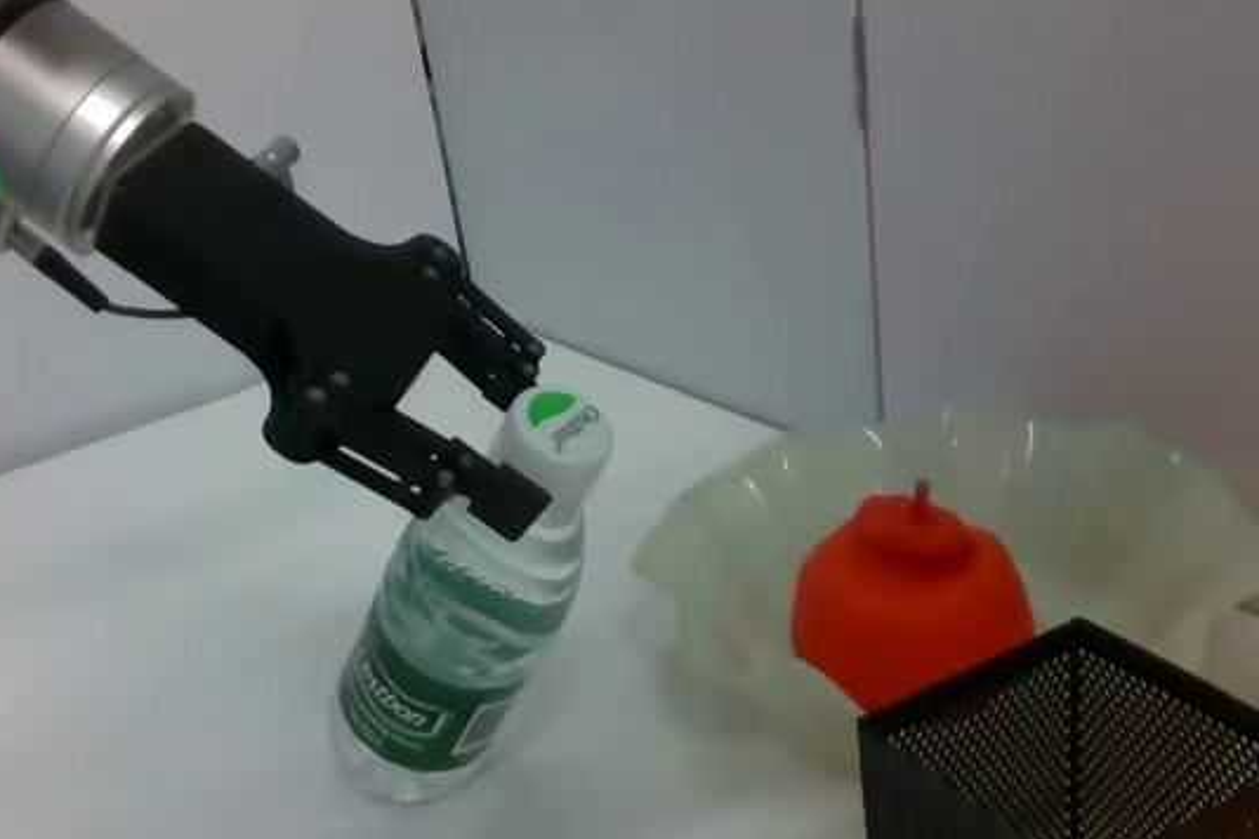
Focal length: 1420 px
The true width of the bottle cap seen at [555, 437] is three centimetres.
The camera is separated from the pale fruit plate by fifty-five centimetres.
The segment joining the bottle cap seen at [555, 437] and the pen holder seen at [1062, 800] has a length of seventeen centimetres.
